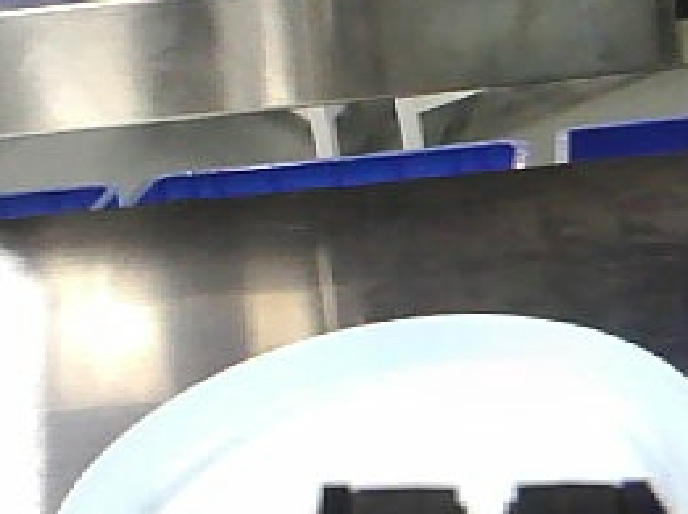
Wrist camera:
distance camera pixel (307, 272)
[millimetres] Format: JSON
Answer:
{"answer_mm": 545}
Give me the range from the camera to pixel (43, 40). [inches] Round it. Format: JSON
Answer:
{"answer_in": 24}
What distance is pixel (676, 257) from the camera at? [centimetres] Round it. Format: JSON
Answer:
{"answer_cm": 50}
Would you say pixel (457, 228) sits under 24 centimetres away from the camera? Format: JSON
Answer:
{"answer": false}
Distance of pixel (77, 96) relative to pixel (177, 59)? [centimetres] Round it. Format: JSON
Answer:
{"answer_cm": 5}
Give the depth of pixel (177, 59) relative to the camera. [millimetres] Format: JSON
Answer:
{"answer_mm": 598}
